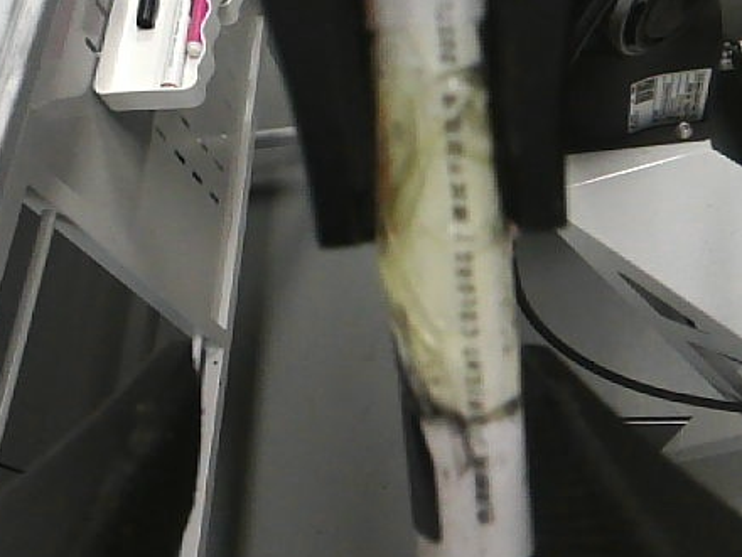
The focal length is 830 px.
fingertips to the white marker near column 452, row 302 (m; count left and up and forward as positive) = [-0.011, 0.026, -0.019]
